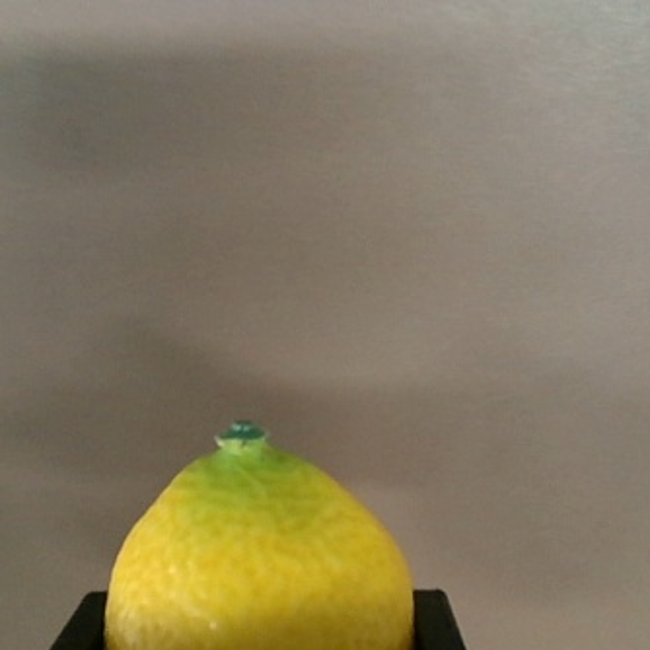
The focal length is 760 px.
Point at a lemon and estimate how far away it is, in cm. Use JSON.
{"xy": [257, 619], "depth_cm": 11.5}
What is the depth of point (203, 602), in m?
0.117
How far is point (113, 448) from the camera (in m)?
0.244
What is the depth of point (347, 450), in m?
0.235
